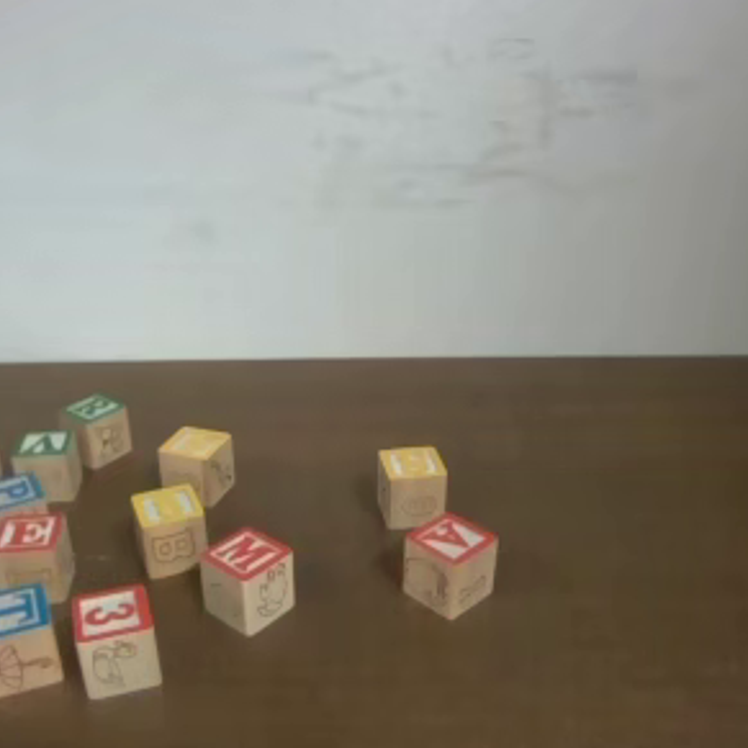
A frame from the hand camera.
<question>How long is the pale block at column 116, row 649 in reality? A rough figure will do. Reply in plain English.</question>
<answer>close to 4 centimetres</answer>
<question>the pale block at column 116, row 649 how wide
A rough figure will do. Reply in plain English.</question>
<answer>Around 3 centimetres across.</answer>
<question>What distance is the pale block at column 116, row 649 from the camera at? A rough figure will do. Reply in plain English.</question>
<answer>The depth is 33 centimetres.</answer>
